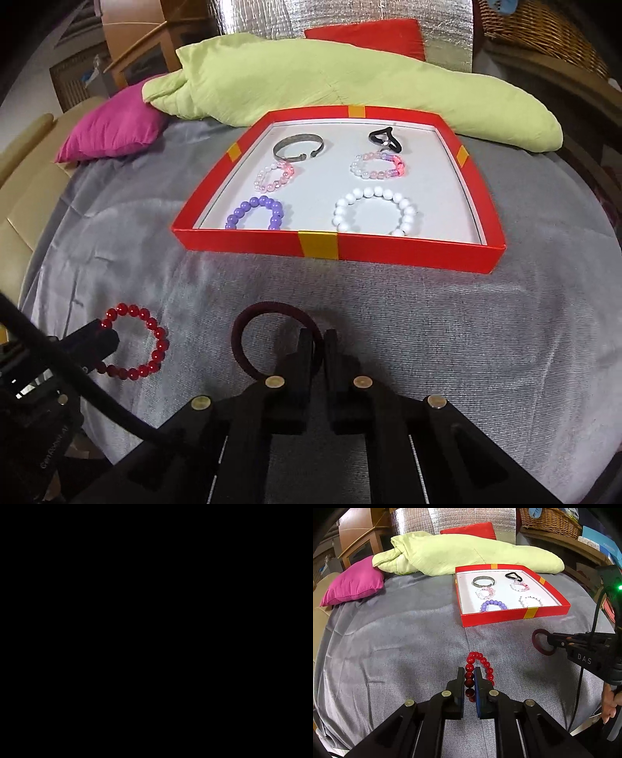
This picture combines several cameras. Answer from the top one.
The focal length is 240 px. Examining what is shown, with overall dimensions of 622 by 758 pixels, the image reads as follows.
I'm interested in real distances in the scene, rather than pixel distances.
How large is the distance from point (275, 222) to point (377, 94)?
280 mm

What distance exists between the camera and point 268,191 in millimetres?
225

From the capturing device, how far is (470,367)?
11.3cm

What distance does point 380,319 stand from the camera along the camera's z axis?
14.0cm

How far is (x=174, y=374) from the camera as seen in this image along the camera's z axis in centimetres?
13.7

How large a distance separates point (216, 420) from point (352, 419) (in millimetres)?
44

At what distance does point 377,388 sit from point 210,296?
5.51 inches

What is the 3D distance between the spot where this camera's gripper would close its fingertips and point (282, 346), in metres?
0.025

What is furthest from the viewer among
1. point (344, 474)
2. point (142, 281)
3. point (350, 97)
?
point (350, 97)

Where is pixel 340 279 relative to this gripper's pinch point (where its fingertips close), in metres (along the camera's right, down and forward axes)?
(0.016, -0.032, 0.031)

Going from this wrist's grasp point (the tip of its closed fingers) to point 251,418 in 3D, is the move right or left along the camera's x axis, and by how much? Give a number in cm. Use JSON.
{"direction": "left", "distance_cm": 2.0}

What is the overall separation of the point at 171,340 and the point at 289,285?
0.332 feet

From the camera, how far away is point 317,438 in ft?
0.352

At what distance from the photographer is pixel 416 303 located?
5.58 inches

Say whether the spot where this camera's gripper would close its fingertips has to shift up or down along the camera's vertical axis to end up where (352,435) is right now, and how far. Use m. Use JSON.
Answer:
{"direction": "down", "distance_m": 0.051}

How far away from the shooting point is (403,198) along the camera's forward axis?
18.2cm

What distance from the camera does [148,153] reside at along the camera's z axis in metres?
0.452

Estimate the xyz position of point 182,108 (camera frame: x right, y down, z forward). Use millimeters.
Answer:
(-280, -347, 356)

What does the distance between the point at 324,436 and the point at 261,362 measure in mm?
58

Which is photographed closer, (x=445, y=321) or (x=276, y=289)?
(x=445, y=321)

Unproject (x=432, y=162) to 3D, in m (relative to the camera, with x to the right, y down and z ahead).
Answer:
(0.132, -0.125, 0.224)

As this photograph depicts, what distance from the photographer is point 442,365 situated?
0.117 metres

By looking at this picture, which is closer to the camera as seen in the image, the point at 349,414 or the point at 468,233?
the point at 349,414

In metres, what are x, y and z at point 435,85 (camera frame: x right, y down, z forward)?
(0.180, -0.284, 0.242)

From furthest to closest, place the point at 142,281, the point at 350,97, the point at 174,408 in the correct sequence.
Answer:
the point at 350,97, the point at 142,281, the point at 174,408

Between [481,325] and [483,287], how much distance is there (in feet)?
0.099

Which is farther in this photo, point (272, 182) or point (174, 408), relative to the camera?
point (272, 182)
